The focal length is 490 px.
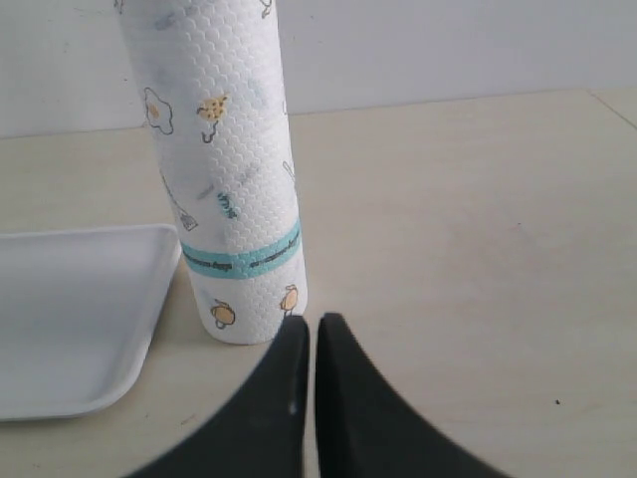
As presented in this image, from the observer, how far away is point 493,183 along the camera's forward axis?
495 millimetres

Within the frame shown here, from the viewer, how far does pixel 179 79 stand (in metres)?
0.24

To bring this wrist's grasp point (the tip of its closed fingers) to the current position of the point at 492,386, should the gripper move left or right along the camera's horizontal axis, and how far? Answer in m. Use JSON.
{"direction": "right", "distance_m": 0.109}

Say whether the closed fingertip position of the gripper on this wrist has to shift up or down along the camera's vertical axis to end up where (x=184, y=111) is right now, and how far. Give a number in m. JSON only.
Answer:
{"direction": "up", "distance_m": 0.087}

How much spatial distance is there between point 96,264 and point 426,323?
287mm

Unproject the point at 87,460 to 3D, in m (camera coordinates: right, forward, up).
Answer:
(-0.134, 0.288, -0.141)

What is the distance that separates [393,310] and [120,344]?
7.89 inches

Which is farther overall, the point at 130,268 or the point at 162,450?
the point at 130,268

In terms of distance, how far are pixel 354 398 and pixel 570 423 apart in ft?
0.85

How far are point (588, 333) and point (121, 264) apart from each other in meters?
0.37

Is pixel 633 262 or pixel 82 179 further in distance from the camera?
pixel 82 179

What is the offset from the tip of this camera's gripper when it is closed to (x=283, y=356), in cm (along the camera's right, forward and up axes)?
(-0.6, -2.6, 0.6)

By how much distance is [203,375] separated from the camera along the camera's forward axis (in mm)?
330

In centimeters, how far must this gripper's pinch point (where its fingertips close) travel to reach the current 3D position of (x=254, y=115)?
17.0

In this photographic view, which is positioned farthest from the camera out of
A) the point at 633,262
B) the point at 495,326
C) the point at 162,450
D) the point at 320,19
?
the point at 320,19

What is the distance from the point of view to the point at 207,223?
0.953 feet

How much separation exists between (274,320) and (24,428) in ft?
0.55

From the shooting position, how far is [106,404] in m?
0.31

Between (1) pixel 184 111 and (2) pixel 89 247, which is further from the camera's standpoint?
(2) pixel 89 247

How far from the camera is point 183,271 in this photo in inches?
16.59

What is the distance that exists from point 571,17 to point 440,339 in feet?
1.60

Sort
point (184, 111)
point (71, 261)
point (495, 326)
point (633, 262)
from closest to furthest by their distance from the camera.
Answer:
point (184, 111)
point (495, 326)
point (633, 262)
point (71, 261)

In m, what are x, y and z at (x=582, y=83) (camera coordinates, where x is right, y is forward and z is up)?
(0.356, 0.663, 0.181)

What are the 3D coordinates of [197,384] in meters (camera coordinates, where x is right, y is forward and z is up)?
(-0.079, 0.325, -0.110)

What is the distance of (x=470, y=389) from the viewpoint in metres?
0.30

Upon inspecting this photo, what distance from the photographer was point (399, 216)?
1.515ft

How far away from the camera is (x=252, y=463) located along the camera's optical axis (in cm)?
6.1
